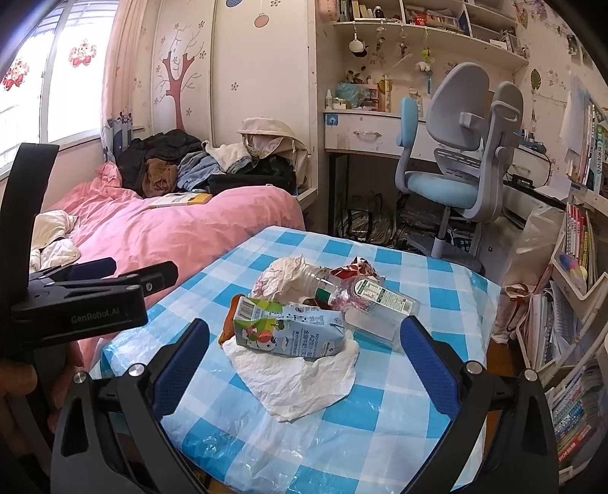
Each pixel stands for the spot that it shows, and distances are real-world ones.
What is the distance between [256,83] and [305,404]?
1.288m

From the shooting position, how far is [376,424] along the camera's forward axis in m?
0.180

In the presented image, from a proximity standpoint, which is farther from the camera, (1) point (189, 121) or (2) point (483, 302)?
(1) point (189, 121)

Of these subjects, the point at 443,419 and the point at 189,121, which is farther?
the point at 189,121

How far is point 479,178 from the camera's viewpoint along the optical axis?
529 mm

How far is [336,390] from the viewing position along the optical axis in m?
0.218

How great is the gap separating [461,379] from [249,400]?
217 millimetres

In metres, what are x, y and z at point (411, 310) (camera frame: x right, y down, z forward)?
(0.129, 0.065, 0.254)

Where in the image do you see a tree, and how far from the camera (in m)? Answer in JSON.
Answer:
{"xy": [179, 84], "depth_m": 1.035}

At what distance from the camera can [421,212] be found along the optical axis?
1302 millimetres

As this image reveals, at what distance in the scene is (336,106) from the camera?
0.967 meters

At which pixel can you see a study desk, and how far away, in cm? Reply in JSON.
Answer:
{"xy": [365, 133], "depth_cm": 93.9}

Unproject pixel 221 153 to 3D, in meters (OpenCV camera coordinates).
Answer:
(-0.356, -0.442, 0.903)

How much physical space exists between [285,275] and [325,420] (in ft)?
0.577

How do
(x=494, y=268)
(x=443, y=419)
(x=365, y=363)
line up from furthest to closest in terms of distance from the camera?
(x=494, y=268), (x=365, y=363), (x=443, y=419)

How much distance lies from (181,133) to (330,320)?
1.423 metres

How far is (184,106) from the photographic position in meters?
1.103

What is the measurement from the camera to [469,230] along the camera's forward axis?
3.550 feet

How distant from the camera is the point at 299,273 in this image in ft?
0.976

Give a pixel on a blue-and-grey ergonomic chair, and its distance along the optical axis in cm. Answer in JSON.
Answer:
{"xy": [456, 160], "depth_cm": 58.3}
